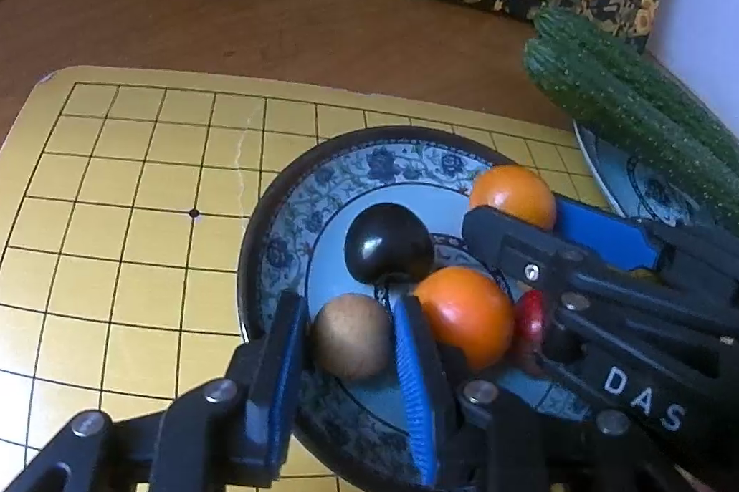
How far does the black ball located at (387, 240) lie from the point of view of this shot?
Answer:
133 millimetres
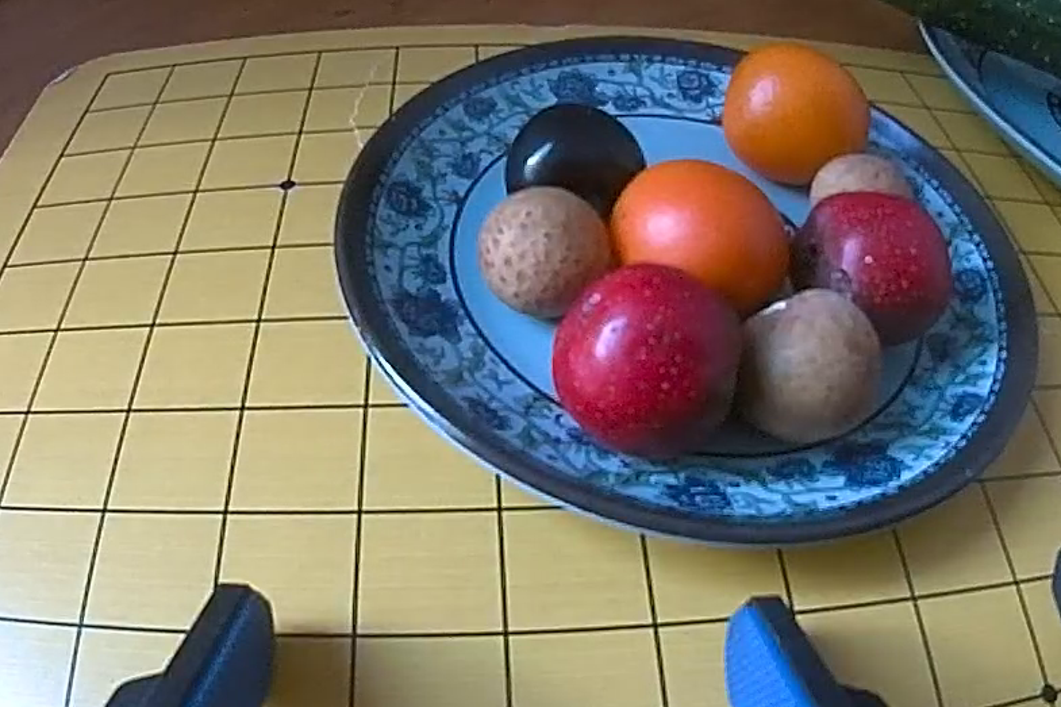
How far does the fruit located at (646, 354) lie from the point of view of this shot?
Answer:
119 millimetres
